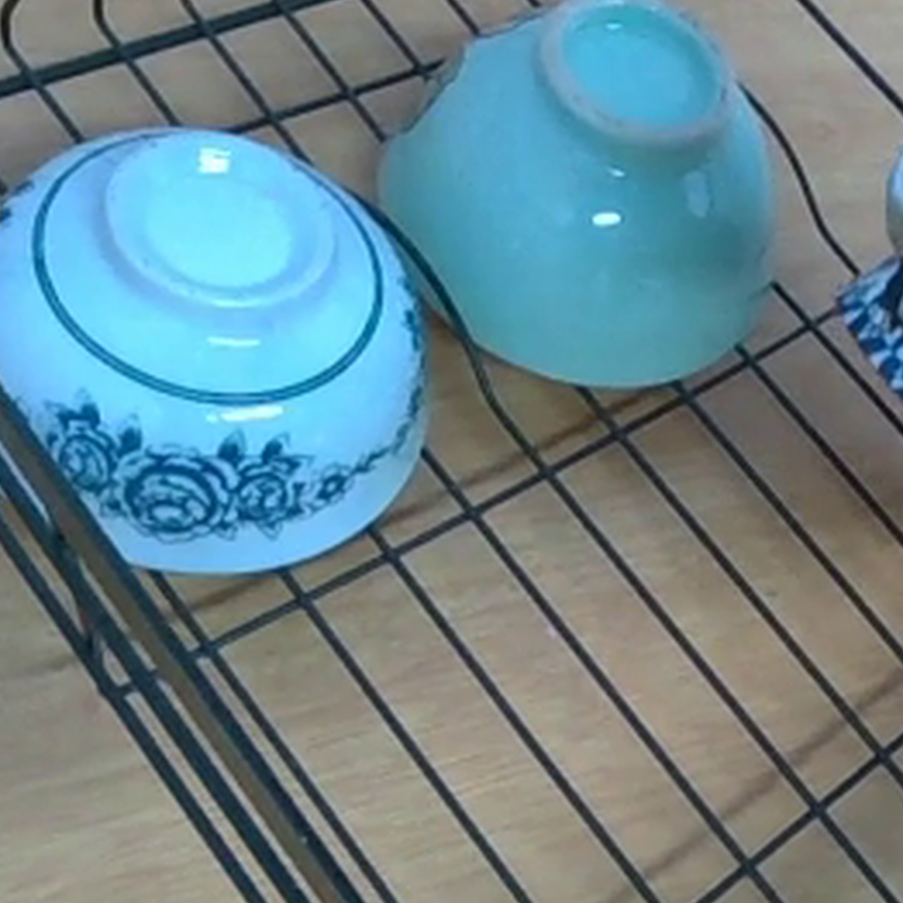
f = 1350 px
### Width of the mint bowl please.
97 mm

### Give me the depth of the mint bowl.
349 mm

